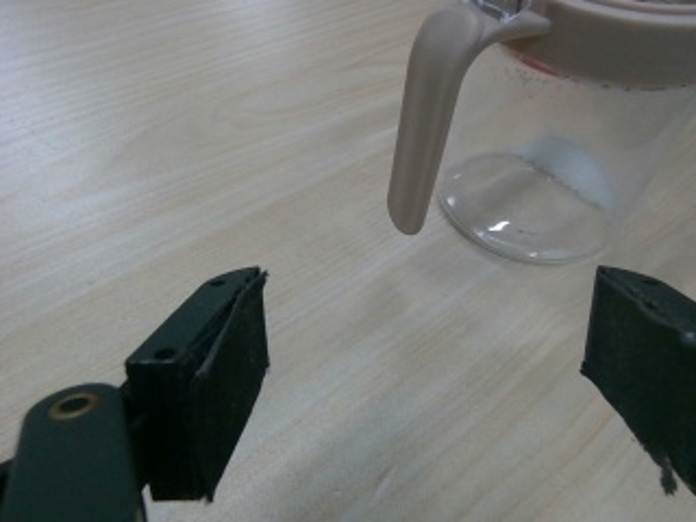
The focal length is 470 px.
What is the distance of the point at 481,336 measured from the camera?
0.517ft

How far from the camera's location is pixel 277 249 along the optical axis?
0.182 m

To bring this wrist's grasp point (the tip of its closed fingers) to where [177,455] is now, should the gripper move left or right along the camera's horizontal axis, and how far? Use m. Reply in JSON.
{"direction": "left", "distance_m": 0.044}

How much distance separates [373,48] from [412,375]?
0.703 ft

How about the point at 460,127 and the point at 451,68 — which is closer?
the point at 451,68

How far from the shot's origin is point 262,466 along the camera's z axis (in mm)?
132

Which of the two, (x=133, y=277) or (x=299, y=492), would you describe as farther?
(x=133, y=277)

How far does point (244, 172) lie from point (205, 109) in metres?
0.054

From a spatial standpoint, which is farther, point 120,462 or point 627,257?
point 627,257

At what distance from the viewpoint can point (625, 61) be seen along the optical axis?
0.110m

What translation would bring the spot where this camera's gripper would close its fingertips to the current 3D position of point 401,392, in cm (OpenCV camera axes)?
(-0.3, 3.3, 3.3)

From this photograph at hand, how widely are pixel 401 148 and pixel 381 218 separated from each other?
56 millimetres

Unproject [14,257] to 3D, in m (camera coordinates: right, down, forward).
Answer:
(-0.118, -0.001, 0.178)

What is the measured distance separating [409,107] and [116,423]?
0.333 feet

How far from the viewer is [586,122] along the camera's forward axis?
0.430 feet

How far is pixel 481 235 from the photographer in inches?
7.01

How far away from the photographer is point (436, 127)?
4.95 inches

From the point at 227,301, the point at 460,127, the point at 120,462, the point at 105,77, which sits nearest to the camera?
the point at 120,462

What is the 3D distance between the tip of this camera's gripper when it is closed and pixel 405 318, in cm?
5.2

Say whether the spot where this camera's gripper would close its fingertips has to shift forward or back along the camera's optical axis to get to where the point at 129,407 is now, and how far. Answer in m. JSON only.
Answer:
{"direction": "back", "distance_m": 0.043}

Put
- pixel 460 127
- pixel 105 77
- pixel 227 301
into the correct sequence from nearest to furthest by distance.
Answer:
1. pixel 227 301
2. pixel 460 127
3. pixel 105 77

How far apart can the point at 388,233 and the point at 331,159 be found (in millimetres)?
51

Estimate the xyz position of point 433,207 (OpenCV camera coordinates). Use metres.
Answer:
(0.037, -0.022, 0.197)

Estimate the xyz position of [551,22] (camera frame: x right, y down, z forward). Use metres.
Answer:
(0.050, -0.059, 0.112)

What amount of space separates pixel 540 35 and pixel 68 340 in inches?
6.48

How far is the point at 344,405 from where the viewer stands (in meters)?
0.142

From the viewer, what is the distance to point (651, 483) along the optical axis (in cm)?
12.6
